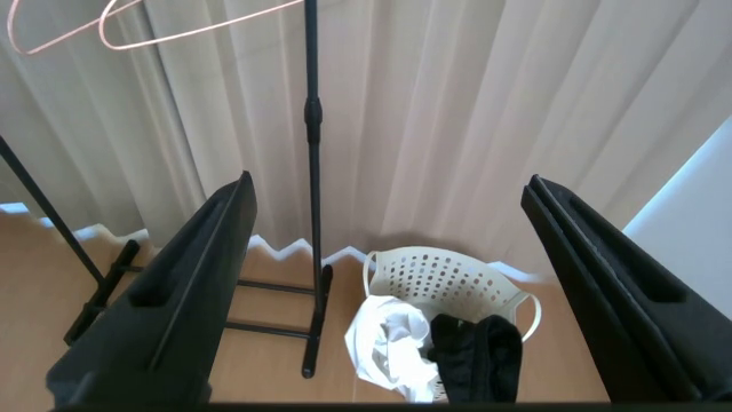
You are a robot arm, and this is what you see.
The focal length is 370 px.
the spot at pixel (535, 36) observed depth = 0.82 metres
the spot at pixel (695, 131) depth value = 0.98 metres
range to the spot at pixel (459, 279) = 1.24 metres
